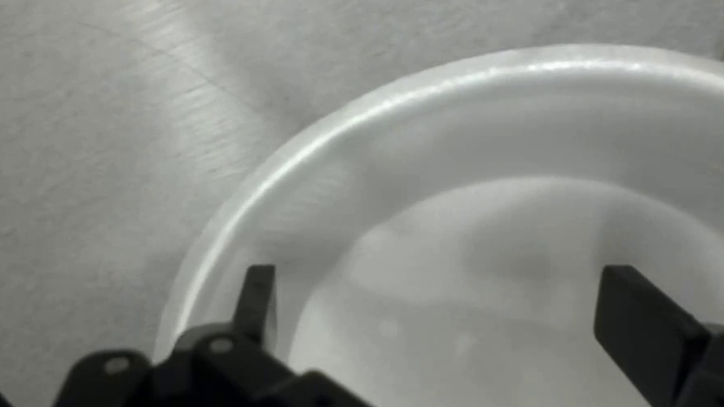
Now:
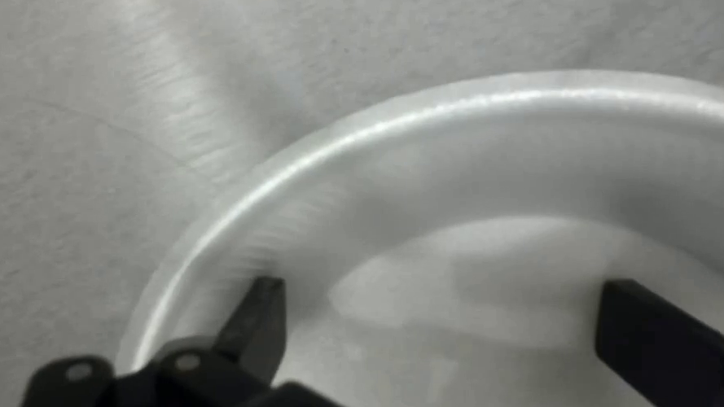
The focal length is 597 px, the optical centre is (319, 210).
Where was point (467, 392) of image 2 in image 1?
[473, 299]
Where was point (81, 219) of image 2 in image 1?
[119, 136]
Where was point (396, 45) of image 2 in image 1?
out of view
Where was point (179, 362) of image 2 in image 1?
on the gripper
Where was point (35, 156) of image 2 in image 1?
[76, 76]
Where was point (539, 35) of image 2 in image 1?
out of view
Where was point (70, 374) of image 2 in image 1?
on the gripper
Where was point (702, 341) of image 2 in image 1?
on the gripper
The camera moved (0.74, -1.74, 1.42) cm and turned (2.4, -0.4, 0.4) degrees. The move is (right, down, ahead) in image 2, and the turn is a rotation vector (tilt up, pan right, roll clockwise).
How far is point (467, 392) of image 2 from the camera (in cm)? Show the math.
In image 1: (473, 299)
Lens distortion: small
Without the rotation = (473, 299) rotated by (-2.4, 0.4, -0.4) degrees = (479, 324)
Shift in y = 324 - 392 = -68 px
Pixels from centre = 324 - 210 = 114 px
Depth = (focal length × move down - pixels from centre × move ahead) / shift = (597 × (-1.74) - 114 × 1.42) / (-68) = (-1038.78 - 161.88) / (-68) = -1200.66 / (-68) = 17.7 cm
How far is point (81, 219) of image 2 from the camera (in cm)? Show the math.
In image 1: (119, 136)
Lens distortion: small
Without the rotation = (119, 136) rotated by (-2.4, 0.4, -0.4) degrees = (124, 163)
Shift in y = 163 - 219 = -56 px
Pixels from centre = 163 - 210 = -47 px
Depth = (focal length × move down - pixels from centre × move ahead) / shift = (597 × (-1.74) - (-47) × 1.42) / (-56) = (-1038.78 - (-66.74)) / (-56) = -972.04 / (-56) = 17.4 cm
